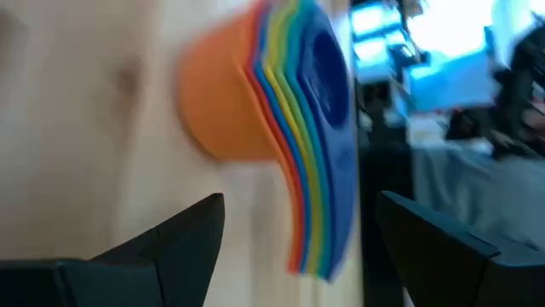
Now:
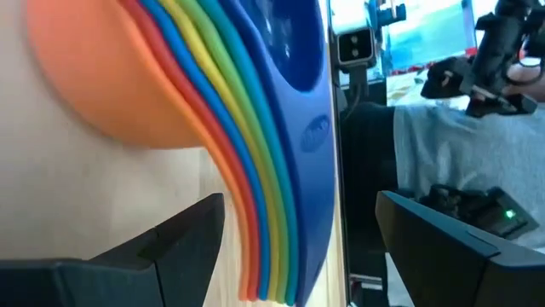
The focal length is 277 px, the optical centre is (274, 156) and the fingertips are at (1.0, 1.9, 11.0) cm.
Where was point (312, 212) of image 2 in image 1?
[341, 210]
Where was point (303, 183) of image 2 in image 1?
[336, 191]
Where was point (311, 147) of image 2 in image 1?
[342, 167]
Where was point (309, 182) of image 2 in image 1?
[340, 190]
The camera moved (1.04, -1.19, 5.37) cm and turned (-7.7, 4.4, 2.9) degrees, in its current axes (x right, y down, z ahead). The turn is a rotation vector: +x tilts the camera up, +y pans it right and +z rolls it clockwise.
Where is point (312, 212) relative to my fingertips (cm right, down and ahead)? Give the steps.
In image 1: (341, 210)
Lens distortion: small
With the camera's turn undone = (341, 210) rotated by (7.7, -4.4, -2.9) degrees = (320, 169)
Disparity in y = 169 − 212 = -43 px
Pixels from centre = 169 − 156 = 13 px
Depth = (focal length × move down − pixels from centre × move ahead) / disparity = (277 × (-1.19) − 13 × 5.37) / (-43) = (-329.63 − 69.81) / (-43) = -399.44 / (-43) = 9.3 cm
Right of the camera = (x − centre x) × depth / focal length = (312 − 274) × 9.3 / 277 = 1.3 cm
Down from the camera = (y − centre y) × depth / focal length = (212 − 156) × 9.3 / 277 = 1.9 cm
From the fingertips = (right, down, depth) − fingertips = (1.3, 1.9, 9.3) − (1.0, 1.9, 11.0) = (0.3, 0.0, -1.7) cm
Between the fingers? yes
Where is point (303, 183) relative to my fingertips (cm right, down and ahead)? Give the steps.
In image 1: (336, 191)
Lens distortion: small
With the camera's turn undone = (336, 191) rotated by (7.7, -4.4, -2.9) degrees = (314, 151)
Disparity in y = 151 − 183 = -32 px
Pixels from centre = 151 − 156 = -5 px
Depth = (focal length × move down − pixels from centre × move ahead) / disparity = (277 × (-1.19) − (-5) × 5.37) / (-32) = (-329.63 − (-26.85)) / (-32) = -302.78 / (-32) = 9.5 cm
Right of the camera = (x − centre x) × depth / focal length = (303 − 274) × 9.5 / 277 = 1.0 cm
Down from the camera = (y − centre y) × depth / focal length = (183 − 156) × 9.5 / 277 = 0.9 cm
From the fingertips = (right, down, depth) − fingertips = (1.0, 0.9, 9.5) − (1.0, 1.9, 11.0) = (0.0, -1.0, -1.5) cm
Between the fingers? maybe
